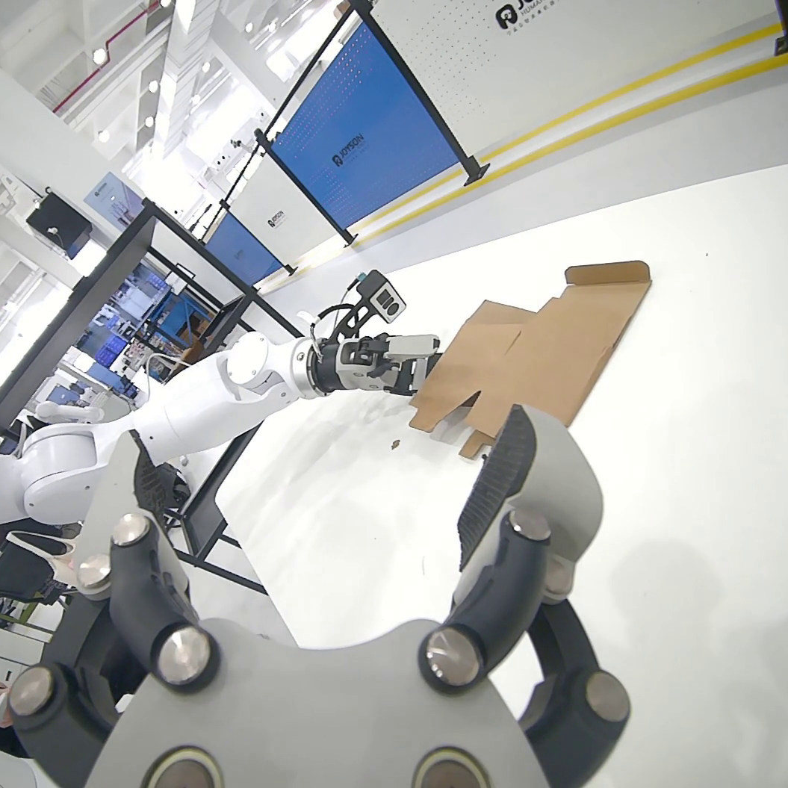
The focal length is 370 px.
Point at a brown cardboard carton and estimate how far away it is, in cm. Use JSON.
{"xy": [546, 357], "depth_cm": 32.7}
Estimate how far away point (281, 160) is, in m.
2.326
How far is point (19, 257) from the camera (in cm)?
422.0
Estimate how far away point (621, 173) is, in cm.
111.0
